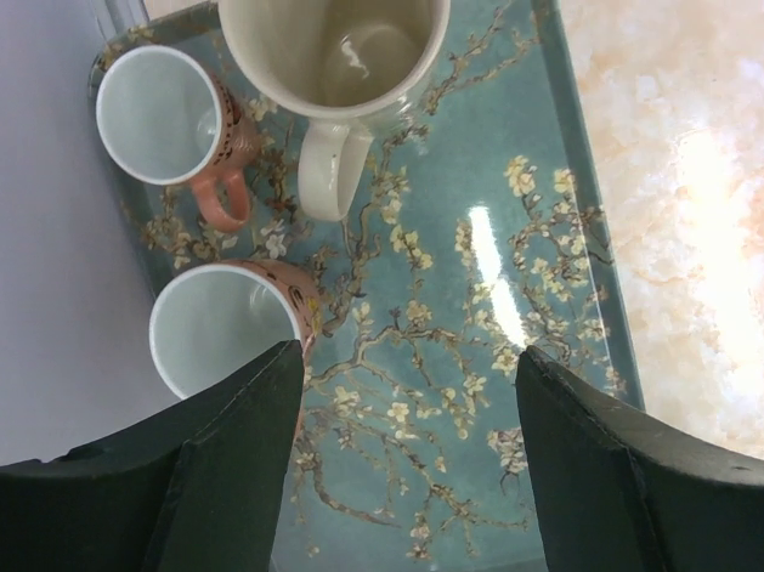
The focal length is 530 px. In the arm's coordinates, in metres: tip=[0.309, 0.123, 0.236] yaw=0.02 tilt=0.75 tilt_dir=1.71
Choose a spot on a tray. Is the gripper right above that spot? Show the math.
Tray: pixel (462, 270)
Spot straight below the gripper: (437, 281)
Error right in the picture ~ 0.017 m
Error up in the picture ~ 0.008 m
Picture right, in the arm's axes = (cos(yaw), sin(yaw)) = (cos(0.02), sin(0.02)) = (1.000, 0.020)
Picture up, in the arm's axes = (-sin(yaw), cos(yaw)) = (-0.020, 1.000)
Move = error right * picture right + error up * picture up = 0.017 * (1.000, 0.020) + 0.008 * (-0.020, 1.000) = (0.017, 0.008) m
Target = tip + move = (0.309, 0.123) + (0.017, 0.008) = (0.326, 0.131) m
Length of the move = sqrt(0.017**2 + 0.008**2) = 0.019 m
Lined up (within 0.02 m)? 0.019 < 0.02, so yes
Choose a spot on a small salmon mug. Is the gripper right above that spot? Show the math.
Small salmon mug: pixel (236, 306)
Spot straight below the gripper: (437, 281)
Error right in the picture ~ -0.131 m
Error up in the picture ~ -0.015 m
Picture right, in the arm's axes = (cos(yaw), sin(yaw)) = (cos(0.02), sin(0.02)) = (1.000, 0.020)
Picture up, in the arm's axes = (-sin(yaw), cos(yaw)) = (-0.020, 1.000)
Move = error right * picture right + error up * picture up = -0.131 * (1.000, 0.020) + (-0.015) * (-0.020, 1.000) = (-0.131, -0.018) m
Target = tip + move = (0.309, 0.123) + (-0.131, -0.018) = (0.178, 0.105) m
Length of the move = sqrt((-0.131)**2 + (-0.018)**2) = 0.132 m
Lined up (within 0.02 m)? 0.132 >= 0.02, so no
